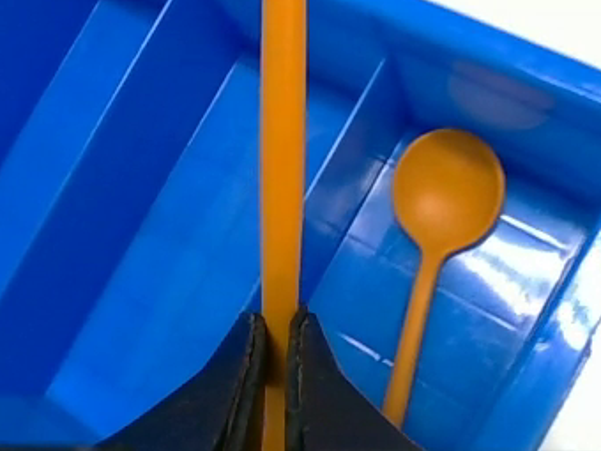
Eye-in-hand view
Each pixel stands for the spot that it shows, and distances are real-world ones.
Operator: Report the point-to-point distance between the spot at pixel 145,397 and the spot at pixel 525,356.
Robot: 0.167 m
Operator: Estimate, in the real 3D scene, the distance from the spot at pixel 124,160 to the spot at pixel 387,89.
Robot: 0.105 m
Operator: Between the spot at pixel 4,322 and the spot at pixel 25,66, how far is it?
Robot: 0.120 m
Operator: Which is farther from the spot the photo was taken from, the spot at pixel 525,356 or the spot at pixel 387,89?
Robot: the spot at pixel 387,89
